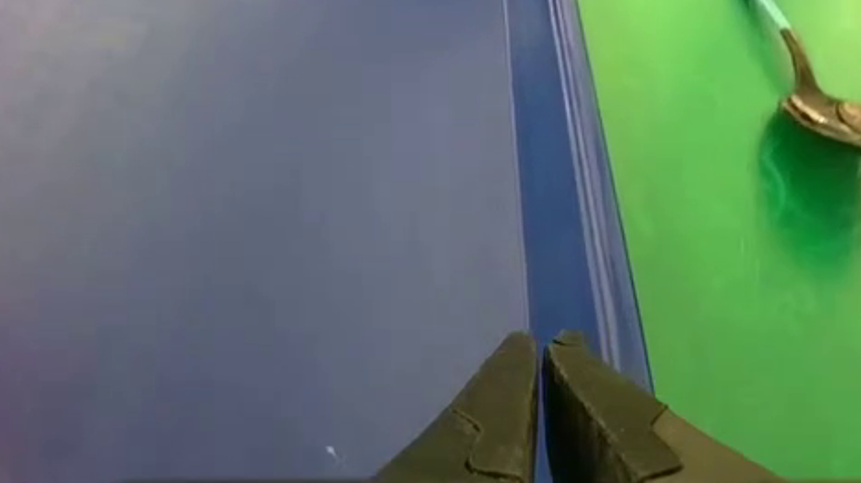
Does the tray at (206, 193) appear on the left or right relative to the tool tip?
Hmm, left.
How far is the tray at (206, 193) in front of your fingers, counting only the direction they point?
Roughly 7.1 centimeters ahead of the tips.
